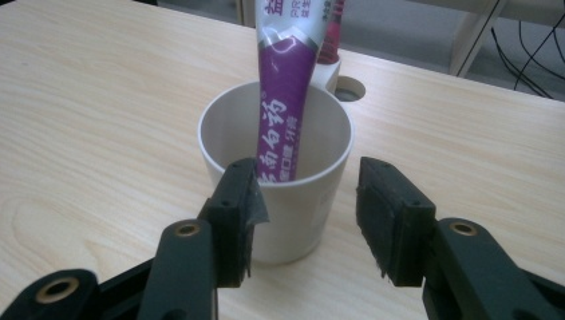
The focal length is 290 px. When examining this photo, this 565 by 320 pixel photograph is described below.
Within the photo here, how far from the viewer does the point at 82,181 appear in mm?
239

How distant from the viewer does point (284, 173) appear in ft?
0.507

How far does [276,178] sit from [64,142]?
229mm

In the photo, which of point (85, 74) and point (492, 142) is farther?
point (85, 74)

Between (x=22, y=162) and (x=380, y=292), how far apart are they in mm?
308

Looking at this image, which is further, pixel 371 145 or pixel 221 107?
pixel 371 145

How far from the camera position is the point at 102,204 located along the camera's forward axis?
22.6cm

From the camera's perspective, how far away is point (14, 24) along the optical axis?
414 millimetres

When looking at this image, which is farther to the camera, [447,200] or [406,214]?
[447,200]

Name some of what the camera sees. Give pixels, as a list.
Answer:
- cup (276, 201)

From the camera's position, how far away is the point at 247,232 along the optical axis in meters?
0.081

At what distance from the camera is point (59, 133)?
0.902 feet

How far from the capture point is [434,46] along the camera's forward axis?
1.669m

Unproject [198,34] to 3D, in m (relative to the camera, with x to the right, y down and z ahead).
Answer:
(-0.117, -0.176, 0.406)

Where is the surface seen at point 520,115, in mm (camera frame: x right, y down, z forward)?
(249, -46, 303)

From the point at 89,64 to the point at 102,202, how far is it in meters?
0.217

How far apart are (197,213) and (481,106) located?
309 millimetres

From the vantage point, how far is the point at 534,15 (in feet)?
3.724
